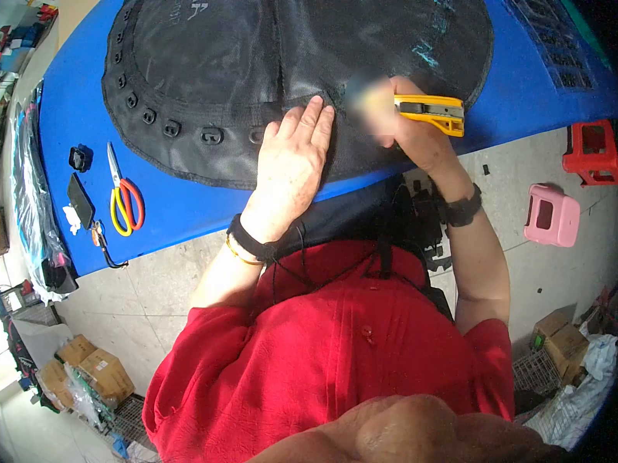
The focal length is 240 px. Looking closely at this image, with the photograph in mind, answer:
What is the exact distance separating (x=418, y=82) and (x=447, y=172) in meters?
0.149

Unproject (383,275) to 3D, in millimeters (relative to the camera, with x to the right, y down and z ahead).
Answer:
(121, 70, 367)

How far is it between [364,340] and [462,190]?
0.206 meters

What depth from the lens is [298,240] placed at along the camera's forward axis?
1.364 feet

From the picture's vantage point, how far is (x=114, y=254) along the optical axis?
0.422 metres

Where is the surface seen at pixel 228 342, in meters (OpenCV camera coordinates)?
(-0.090, 0.129, 0.241)

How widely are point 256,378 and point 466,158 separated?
46.76 inches

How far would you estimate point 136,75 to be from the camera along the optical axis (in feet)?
1.027

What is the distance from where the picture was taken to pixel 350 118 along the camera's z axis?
297mm

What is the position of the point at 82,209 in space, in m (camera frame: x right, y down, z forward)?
(-0.595, -0.056, 0.411)

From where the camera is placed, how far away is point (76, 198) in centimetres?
41.2

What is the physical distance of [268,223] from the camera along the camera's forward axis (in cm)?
28.2

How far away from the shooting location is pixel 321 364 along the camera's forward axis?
0.190m

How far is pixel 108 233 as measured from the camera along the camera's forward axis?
0.412 m

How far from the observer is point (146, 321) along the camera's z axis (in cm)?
147.5

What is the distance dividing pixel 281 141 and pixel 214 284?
218 millimetres

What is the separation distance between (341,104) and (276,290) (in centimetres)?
30.0
